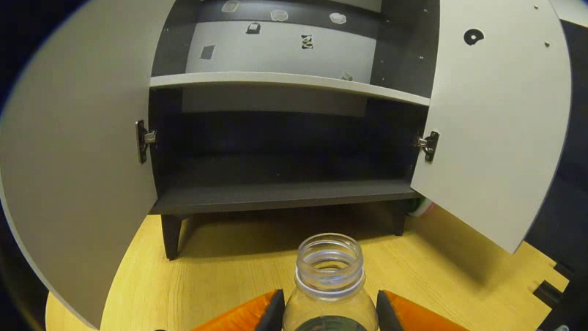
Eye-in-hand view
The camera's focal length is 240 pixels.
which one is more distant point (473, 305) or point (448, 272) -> Point (448, 272) is further away.
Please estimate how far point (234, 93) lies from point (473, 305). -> I'd say 670 millimetres.
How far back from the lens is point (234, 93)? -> 514 millimetres, roughly.
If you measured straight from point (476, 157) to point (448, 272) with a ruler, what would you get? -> Roughly 238 millimetres in a straight line.
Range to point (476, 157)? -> It's roughly 255 millimetres from the lens.
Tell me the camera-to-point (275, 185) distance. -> 378 millimetres.
